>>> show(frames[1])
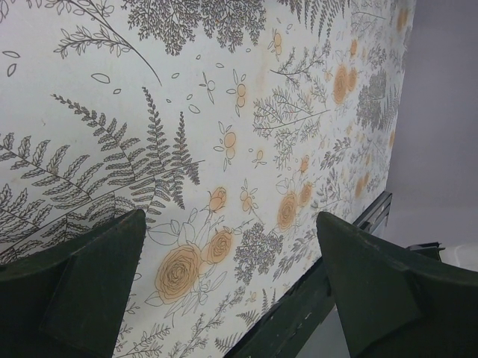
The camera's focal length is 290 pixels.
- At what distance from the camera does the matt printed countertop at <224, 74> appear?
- 194 mm
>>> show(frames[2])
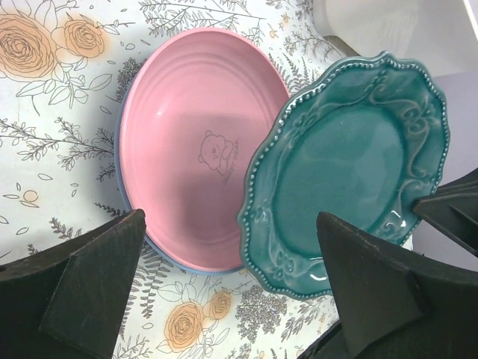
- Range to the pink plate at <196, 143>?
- 249 mm
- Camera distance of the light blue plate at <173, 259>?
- 209 mm
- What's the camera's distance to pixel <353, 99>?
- 205 mm
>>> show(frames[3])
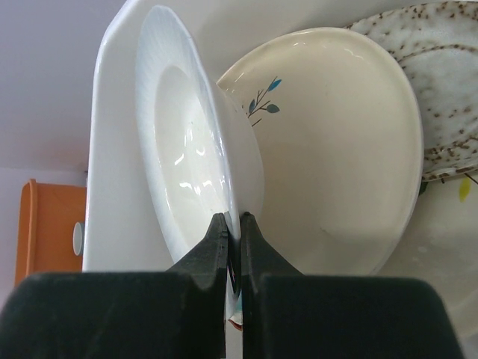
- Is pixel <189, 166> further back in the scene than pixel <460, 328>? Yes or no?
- Yes
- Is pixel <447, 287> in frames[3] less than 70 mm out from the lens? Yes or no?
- No
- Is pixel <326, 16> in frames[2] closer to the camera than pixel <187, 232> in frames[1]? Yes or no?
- No
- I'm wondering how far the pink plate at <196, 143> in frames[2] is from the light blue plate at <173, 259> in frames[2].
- 97 mm
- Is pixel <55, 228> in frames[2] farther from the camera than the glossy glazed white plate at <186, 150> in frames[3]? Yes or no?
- No
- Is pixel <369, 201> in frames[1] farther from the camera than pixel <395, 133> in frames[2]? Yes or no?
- Yes
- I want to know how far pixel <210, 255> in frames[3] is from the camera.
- 91 mm
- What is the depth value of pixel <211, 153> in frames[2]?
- 260 mm
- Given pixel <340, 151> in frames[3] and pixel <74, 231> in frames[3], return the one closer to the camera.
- Pixel <340, 151> in frames[3]
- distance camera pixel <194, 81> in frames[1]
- 175 mm
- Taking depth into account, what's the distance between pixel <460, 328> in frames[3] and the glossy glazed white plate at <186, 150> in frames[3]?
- 193 mm
